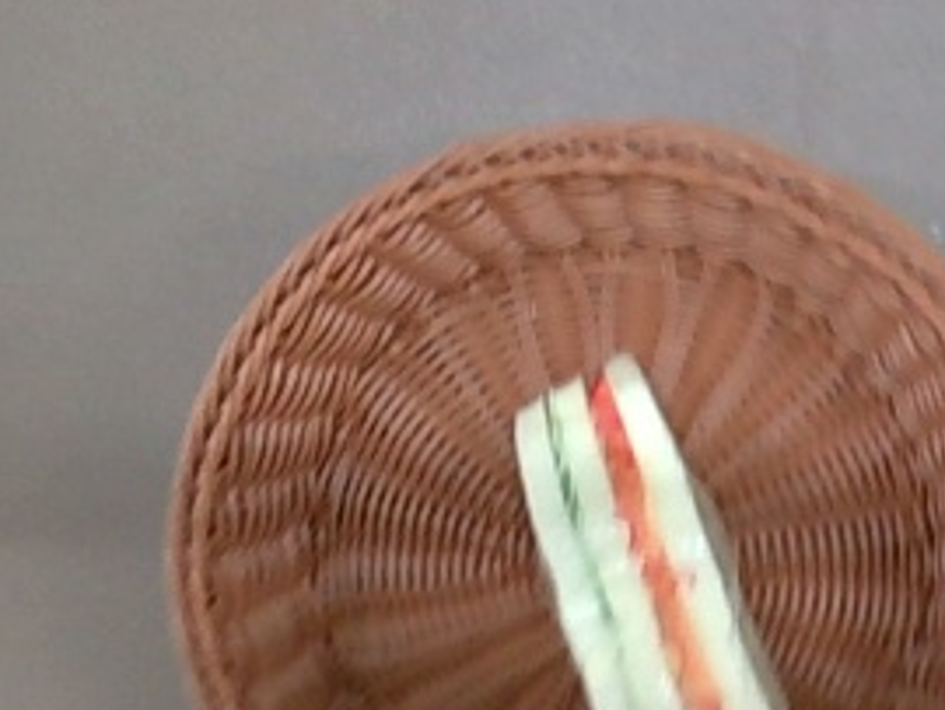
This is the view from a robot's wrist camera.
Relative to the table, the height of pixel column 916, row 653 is 1.7 centimeters.
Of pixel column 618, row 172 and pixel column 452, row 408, pixel column 452, row 408 is lower.
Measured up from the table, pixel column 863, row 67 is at 0.0 centimeters.
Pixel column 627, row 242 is 1.6 centimeters above the table.
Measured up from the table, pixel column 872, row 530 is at 1.7 centimeters.
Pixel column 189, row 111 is 0.0 centimeters above the table.
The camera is 48.6 centimeters above the table.
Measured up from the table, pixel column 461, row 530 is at 1.5 centimeters.
